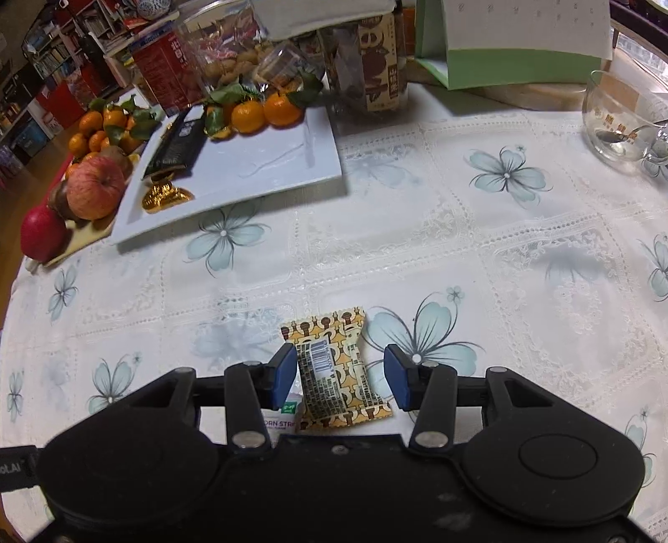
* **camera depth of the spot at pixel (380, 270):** 22 cm.
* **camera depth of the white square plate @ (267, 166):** 29 cm.
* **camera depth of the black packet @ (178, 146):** 31 cm.
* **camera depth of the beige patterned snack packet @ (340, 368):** 17 cm.
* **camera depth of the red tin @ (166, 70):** 32 cm.
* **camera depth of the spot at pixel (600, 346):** 16 cm.
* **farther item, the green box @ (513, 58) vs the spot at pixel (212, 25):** The spot at pixel (212, 25).
